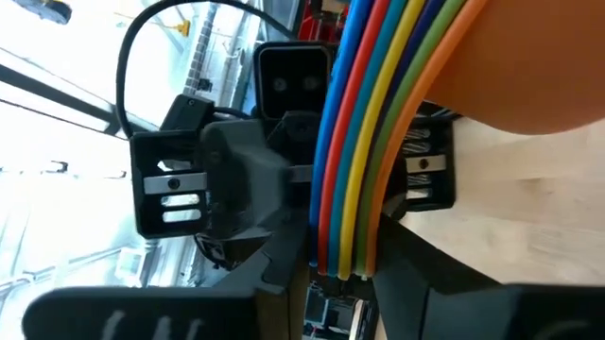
Guess how far the spot at pixel (x=84, y=187) is from the lens. Give it in centimeters. Digits only.
Answer:
312
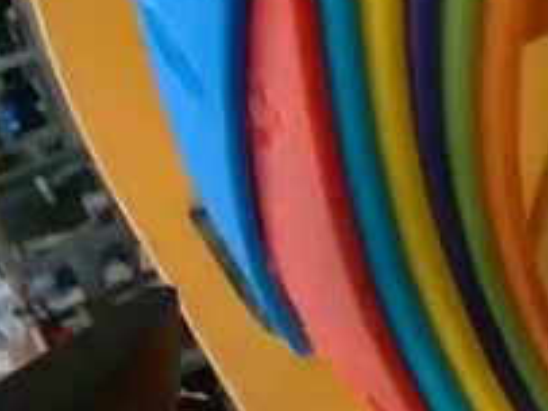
Guess how far the spot at pixel (x=122, y=125) is from the lens. Give it in centimeters. Digits only.
Answer:
22
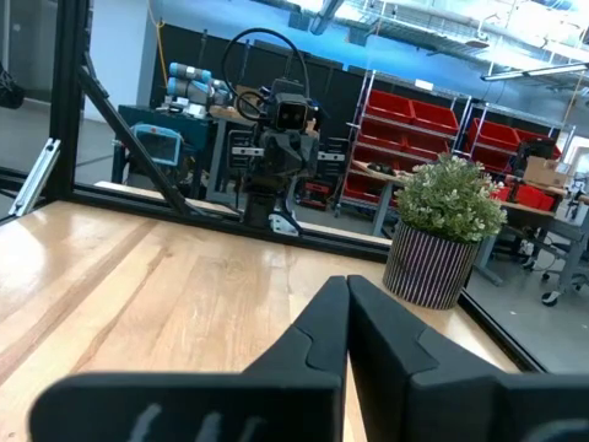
Guess how far the spot at pixel (x=268, y=265) is from the lens. Give it in centimeters. Digits only.
Answer:
66
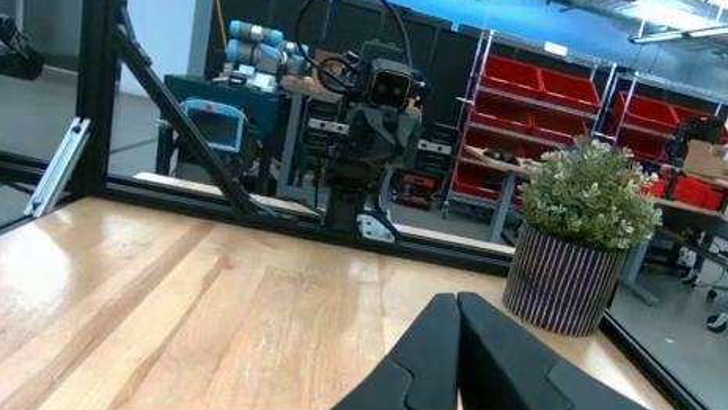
Guess how far the spot at pixel (x=329, y=252) is from the lens. Give it in centimeters. Digits only.
Answer:
74
